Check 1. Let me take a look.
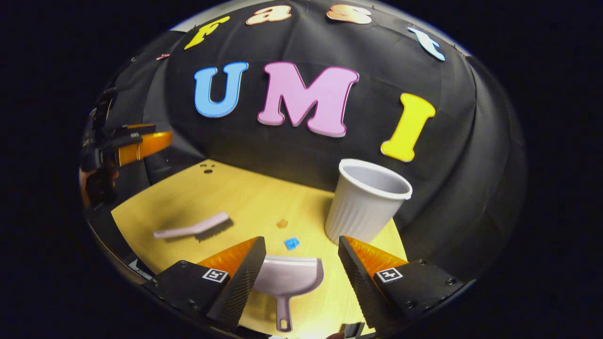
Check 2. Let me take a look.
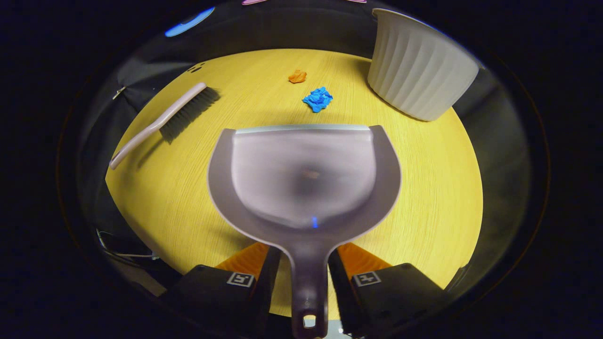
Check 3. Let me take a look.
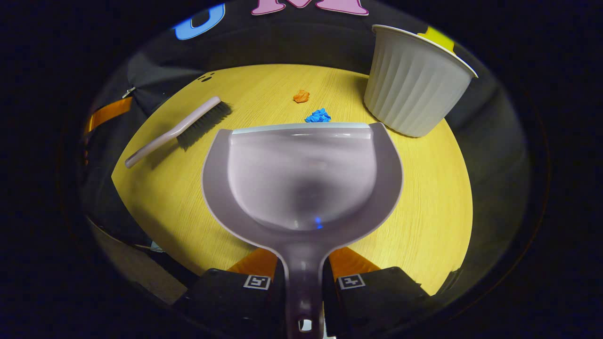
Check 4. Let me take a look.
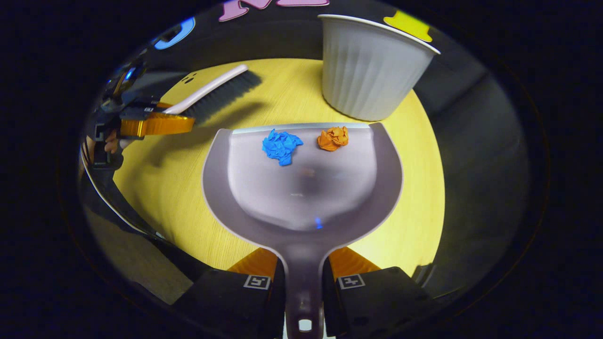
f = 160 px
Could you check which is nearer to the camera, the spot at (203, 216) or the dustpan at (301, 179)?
The dustpan at (301, 179) is nearer.
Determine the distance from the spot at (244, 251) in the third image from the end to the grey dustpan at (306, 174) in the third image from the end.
That's roughly 113 mm.
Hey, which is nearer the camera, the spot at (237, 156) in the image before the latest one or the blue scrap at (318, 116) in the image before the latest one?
The spot at (237, 156) in the image before the latest one is nearer.
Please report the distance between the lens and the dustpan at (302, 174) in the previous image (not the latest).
I'd say 170 mm.
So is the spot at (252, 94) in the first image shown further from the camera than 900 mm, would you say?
no
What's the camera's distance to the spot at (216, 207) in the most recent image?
Roughly 125 mm from the viewpoint.
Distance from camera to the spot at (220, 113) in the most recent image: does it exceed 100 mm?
yes
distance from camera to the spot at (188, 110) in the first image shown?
It's roughly 568 mm from the lens.
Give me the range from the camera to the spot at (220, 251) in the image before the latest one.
I'd say 170 mm.
